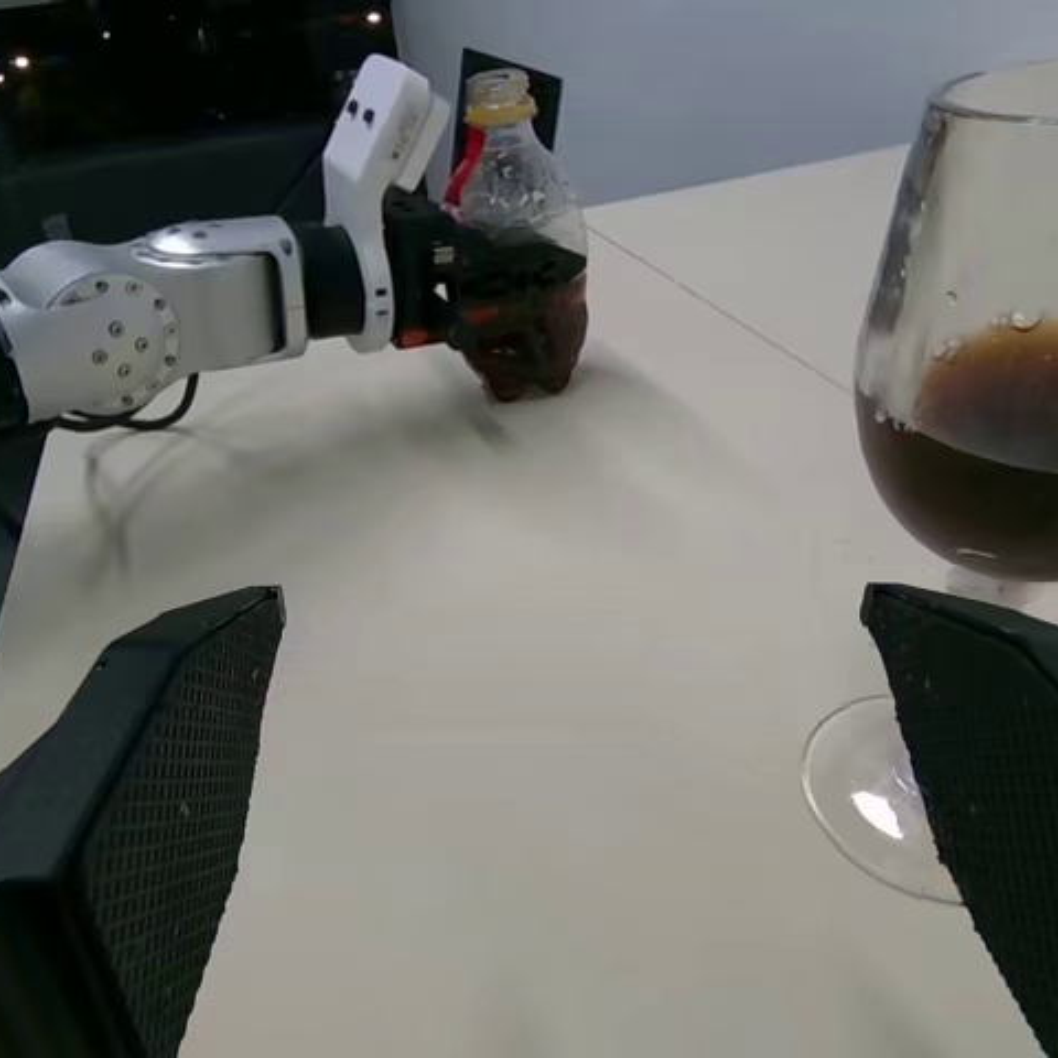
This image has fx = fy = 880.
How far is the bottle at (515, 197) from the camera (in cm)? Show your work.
Physical size ≈ 15.1 cm
Edge pixels: (507, 69), (527, 390)
Size in the image = √((527 − 507)² + (390 − 69)²) = 322 px
Depth = focal length × physical size / size in the image = 880 × 15.1 / 322 = 41.3 cm
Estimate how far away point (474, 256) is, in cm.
39.7
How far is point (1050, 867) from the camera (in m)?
0.071
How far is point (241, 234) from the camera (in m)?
0.369
